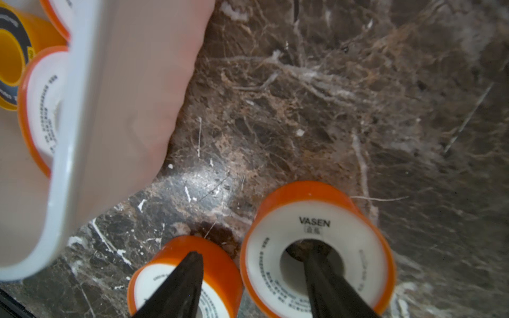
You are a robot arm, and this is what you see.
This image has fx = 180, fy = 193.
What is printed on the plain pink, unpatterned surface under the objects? The surface isn't plain pink; it's dark and marbled.
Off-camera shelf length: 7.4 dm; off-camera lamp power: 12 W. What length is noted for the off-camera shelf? 7.4 dm
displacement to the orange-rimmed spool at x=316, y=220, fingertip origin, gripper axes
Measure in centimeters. Looks like 2.7 cm to the right, 3.0 cm up and 0.4 cm back.
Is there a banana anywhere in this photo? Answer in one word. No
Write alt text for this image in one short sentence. Orange spools with white ends lie on a dark marbled surface beside a white container holding more.
